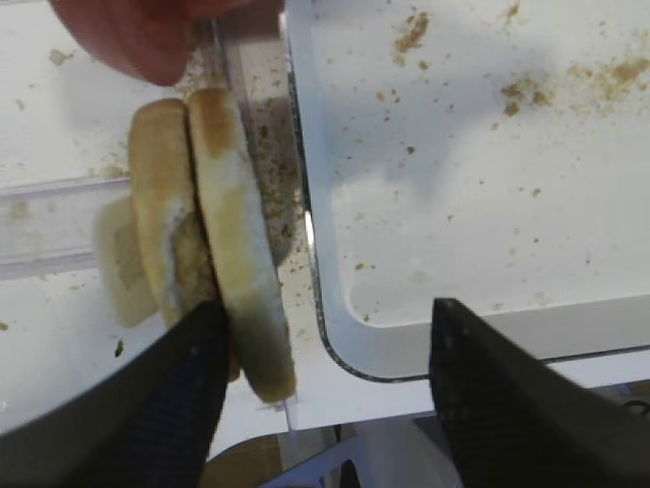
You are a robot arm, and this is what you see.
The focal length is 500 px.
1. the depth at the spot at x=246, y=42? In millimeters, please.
Approximately 182 mm
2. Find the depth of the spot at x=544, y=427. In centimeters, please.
Approximately 6.6 cm
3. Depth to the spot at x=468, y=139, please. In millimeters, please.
Approximately 196 mm
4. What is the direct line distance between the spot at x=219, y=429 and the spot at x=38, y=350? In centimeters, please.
Approximately 8.8 cm
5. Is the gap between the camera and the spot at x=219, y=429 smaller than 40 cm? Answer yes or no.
Yes
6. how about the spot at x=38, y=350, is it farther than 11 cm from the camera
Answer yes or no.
Yes
